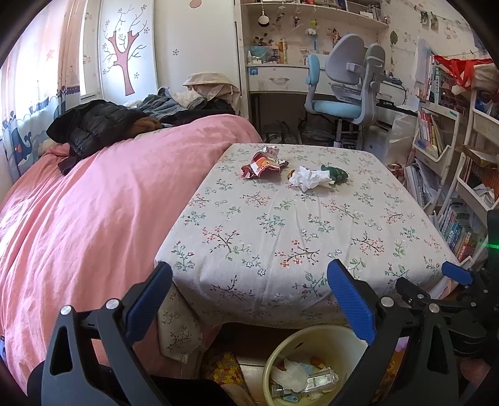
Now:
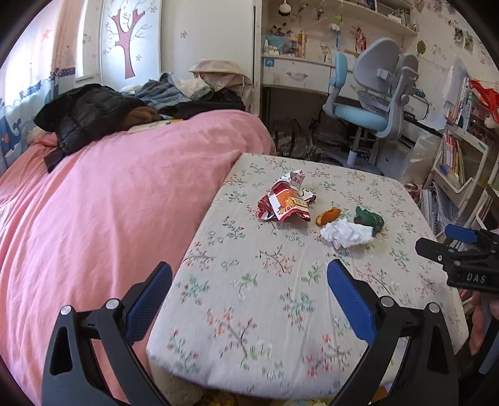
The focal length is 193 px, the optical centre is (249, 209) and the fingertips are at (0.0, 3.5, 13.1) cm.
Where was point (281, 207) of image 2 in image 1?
[259, 168]
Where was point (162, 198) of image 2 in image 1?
[170, 170]
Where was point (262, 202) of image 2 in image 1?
[245, 167]
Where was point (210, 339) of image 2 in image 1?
[204, 242]
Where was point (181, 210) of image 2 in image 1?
[184, 176]
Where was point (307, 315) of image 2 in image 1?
[279, 227]
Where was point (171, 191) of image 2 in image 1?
[176, 165]
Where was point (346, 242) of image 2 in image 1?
[308, 182]
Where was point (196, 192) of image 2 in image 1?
[195, 167]
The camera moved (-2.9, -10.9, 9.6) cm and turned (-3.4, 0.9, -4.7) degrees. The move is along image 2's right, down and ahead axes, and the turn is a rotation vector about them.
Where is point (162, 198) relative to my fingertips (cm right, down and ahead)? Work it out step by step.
Same point in image 1: (170, 170)
Lens distortion: too large to triangulate
Estimated depth ~ 28.9 cm
Right of the camera ~ -14.1 cm
Down from the camera ~ -1.8 cm
From the fingertips = (right, down, depth) - fingertips = (-14.1, -1.8, 28.9) - (0.0, 3.5, 13.1) = (-14.1, -5.3, 15.8) cm
Between the fingers? no
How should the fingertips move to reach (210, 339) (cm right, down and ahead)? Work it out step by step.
Same point in image 1: (204, 242)
Lens distortion: too large to triangulate
Estimated depth ~ 16.4 cm
Right of the camera ~ -4.0 cm
Down from the camera ~ 13.5 cm
From the fingertips = (right, down, depth) - fingertips = (-4.0, 13.5, 16.4) - (0.0, 3.5, 13.1) = (-4.0, 10.0, 3.3) cm
Between the fingers? no
